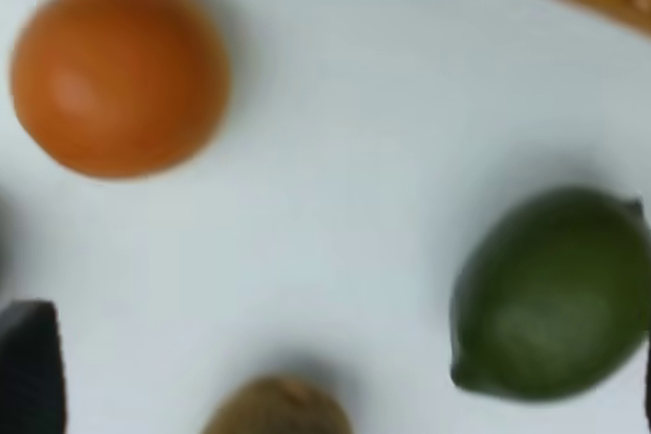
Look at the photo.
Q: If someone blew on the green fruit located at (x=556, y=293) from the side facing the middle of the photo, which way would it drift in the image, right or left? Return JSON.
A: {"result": "right"}
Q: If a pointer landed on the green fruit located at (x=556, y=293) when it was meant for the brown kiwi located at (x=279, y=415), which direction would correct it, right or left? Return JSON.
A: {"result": "left"}
